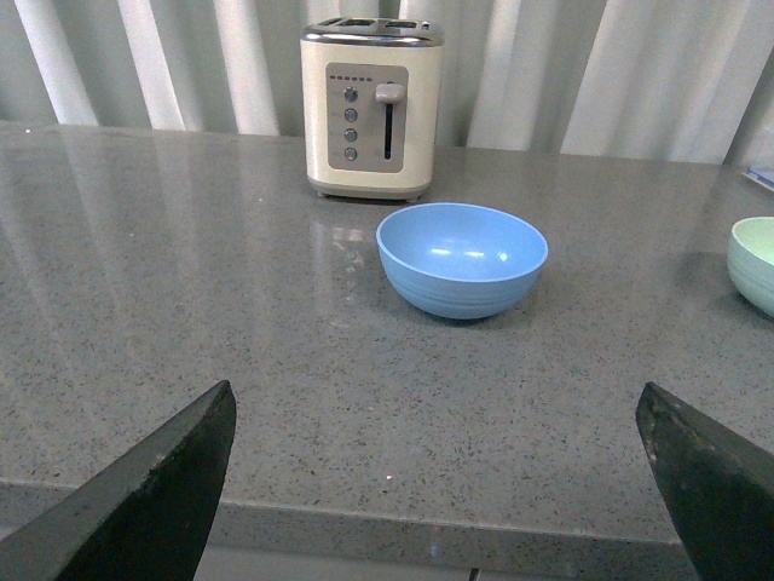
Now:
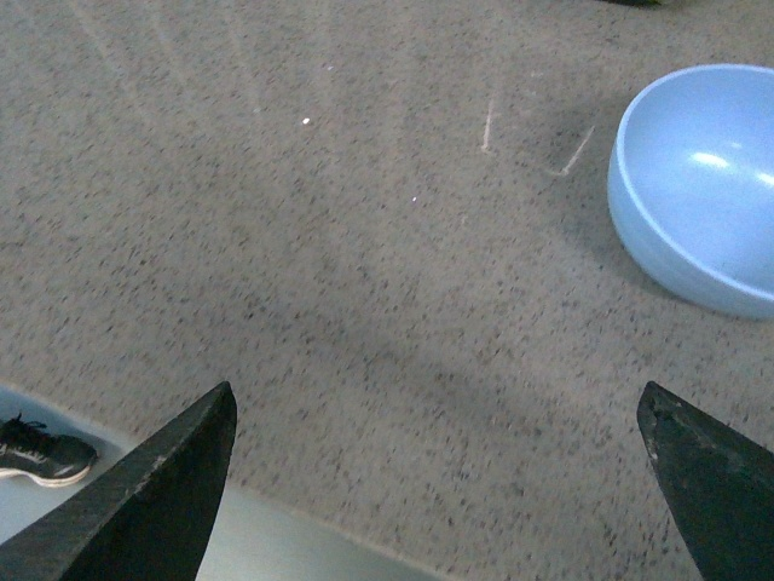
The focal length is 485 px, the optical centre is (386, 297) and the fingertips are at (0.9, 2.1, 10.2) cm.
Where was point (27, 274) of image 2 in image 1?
out of view
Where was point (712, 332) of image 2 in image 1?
[475, 338]
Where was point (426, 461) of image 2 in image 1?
[289, 441]
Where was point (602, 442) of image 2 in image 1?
[416, 405]
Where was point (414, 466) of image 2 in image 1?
[280, 445]
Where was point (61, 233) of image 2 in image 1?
out of view
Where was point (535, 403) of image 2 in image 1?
[365, 393]
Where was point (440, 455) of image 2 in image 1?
[299, 435]
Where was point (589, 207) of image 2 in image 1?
[384, 292]
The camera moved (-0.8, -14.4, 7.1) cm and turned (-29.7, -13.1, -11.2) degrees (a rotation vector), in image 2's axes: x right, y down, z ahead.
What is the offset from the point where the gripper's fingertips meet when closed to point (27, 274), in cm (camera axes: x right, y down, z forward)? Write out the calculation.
Same point in image 1: out of view, so can't triangulate
Depth by eye ≈ 25.7 cm
Right of the camera ≈ -19.3 cm
Down from the camera ≈ -1.3 cm
Offset = (right, down, depth) − fingertips = (-19.3, -1.3, 25.7) − (0.9, 2.1, 10.2) = (-20.2, -3.4, 15.5) cm
Would the fingertips close on that exact spot? no
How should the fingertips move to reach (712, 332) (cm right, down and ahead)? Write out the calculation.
Same point in image 1: (475, 338)
Lens distortion: small
Without the rotation = (475, 338) rotated by (29.7, 13.1, 11.2) degrees = (629, 99)
Disparity in y = 99 − 332 = -233 px
Pixels from centre = 99 − 297 = -198 px
Depth = (focal length × move down − pixels from centre × move ahead) / disparity = (485 × (-14.4) − (-198) × 7.1) / (-233) = (-6984 − (-1405.8)) / (-233) = -5578.2 / (-233) = 23.9 cm
Right of the camera ≈ 16.3 cm
Down from the camera ≈ 1.7 cm
Offset = (right, down, depth) − fingertips = (16.3, 1.7, 23.9) − (0.9, 2.1, 10.2) = (15.4, -0.4, 13.7) cm
Would the fingertips close on that exact spot? no
